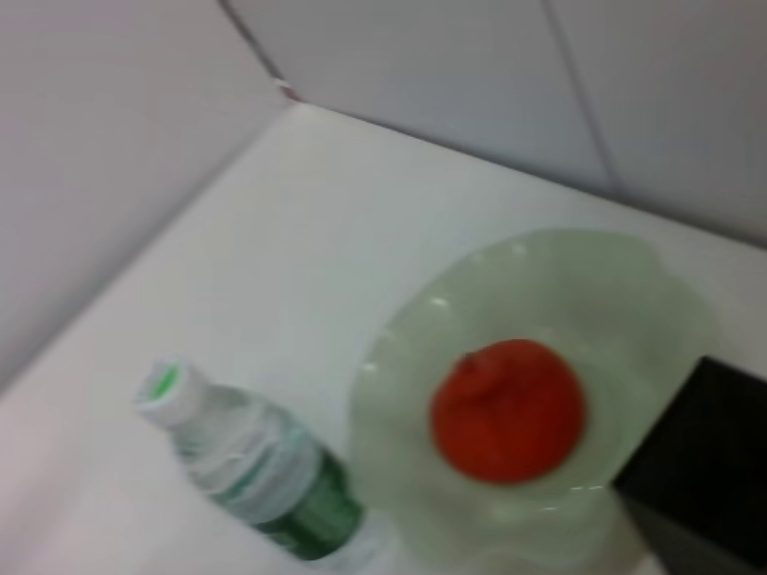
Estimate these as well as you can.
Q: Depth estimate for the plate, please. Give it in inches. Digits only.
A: 19.9
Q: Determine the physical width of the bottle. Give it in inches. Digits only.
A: 2.4
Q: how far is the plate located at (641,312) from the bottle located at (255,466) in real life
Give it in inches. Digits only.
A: 9.0
